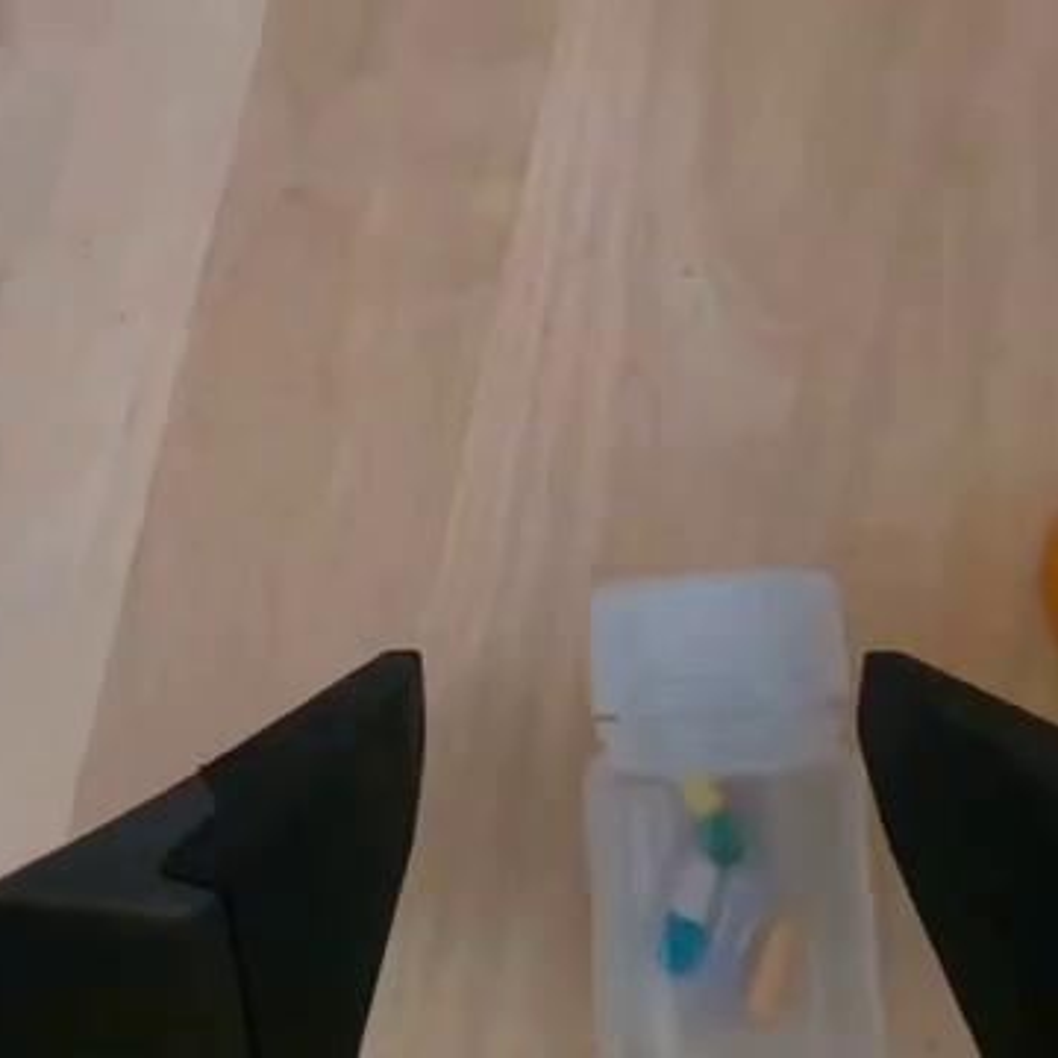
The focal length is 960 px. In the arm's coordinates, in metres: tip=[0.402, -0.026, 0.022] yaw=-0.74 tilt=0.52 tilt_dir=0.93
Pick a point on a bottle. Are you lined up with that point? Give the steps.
Bottle: at (724, 789)
Going straight down, the gripper lands at: (633, 703)
Gap right in the picture ≈ 0.012 m
Gap up in the picture ≈ -0.011 m
Picture right, in the arm's axes = (cos(yaw), sin(yaw)) = (cos(-0.74), sin(-0.74)) = (0.738, -0.674)
Picture up, in the arm's axes = (-sin(yaw), cos(yaw)) = (0.674, 0.738)
Move = gap right * picture right + gap up * picture up = 0.012 * (0.738, -0.674) + (-0.011) * (0.674, 0.738) = (0.001, -0.016) m
Goal = tip + move = (0.402, -0.026) + (0.001, -0.016) = (0.403, -0.042) m
Length of the move = sqrt(0.001^2 + (-0.016)^2) = 0.016 m
Lined up (within 0.02 m)? 0.016 < 0.02, so yes
